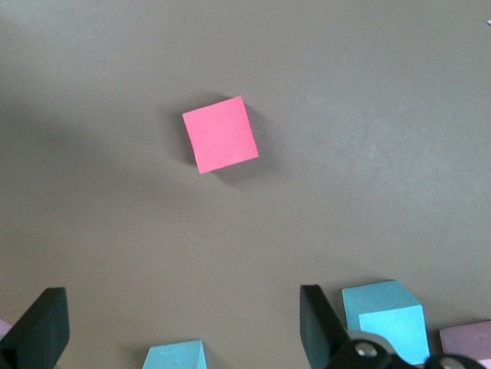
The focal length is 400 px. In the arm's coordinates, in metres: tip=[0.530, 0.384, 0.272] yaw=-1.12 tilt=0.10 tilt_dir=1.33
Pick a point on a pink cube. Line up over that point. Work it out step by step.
Pink cube: at (218, 127)
Going straight down, the gripper lands at: (218, 188)
Offset right in the picture ≈ 0.004 m
Offset up in the picture ≈ 0.068 m
Picture right, in the arm's axes = (cos(yaw), sin(yaw)) = (cos(-1.12), sin(-1.12)) = (0.436, -0.900)
Picture up, in the arm's axes = (-sin(yaw), cos(yaw)) = (0.900, 0.436)
Move = offset right · picture right + offset up · picture up = 0.004 · (0.436, -0.900) + 0.068 · (0.900, 0.436) = (0.063, 0.026) m
Target = tip + move = (0.530, 0.384) + (0.063, 0.026) = (0.593, 0.410) m
Length of the move = √(0.063² + 0.026²) = 0.068 m
Lined up already (within 0.02 m)? 0.068 ≥ 0.02, so no
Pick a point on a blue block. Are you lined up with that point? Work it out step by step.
Blue block: at (384, 309)
Going straight down, the gripper lands at: (218, 188)
Offset right in the picture ≈ 0.163 m
Offset up in the picture ≈ -0.110 m
Picture right, in the arm's axes = (cos(yaw), sin(yaw)) = (cos(-1.12), sin(-1.12)) = (0.436, -0.900)
Picture up, in the arm's axes = (-sin(yaw), cos(yaw)) = (0.900, 0.436)
Move = offset right · picture right + offset up · picture up = 0.163 · (0.436, -0.900) + (-0.110) · (0.900, 0.436) = (-0.028, -0.195) m
Target = tip + move = (0.530, 0.384) + (-0.028, -0.195) = (0.502, 0.189) m
Length of the move = √((-0.028)² + (-0.195)²) = 0.197 m
Lined up (within 0.02 m)? 0.197 ≥ 0.02, so no
